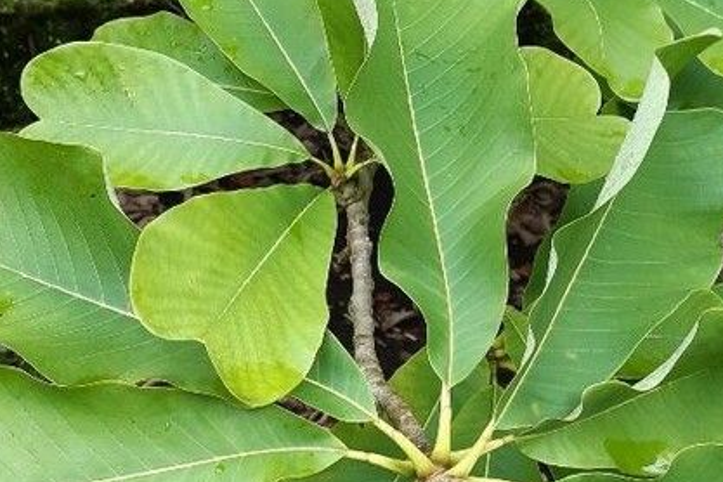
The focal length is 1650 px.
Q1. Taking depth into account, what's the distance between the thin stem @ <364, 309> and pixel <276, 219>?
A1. 11.8 centimetres

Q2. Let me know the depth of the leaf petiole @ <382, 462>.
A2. 84.8 centimetres

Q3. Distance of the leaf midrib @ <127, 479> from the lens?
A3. 80.6 centimetres

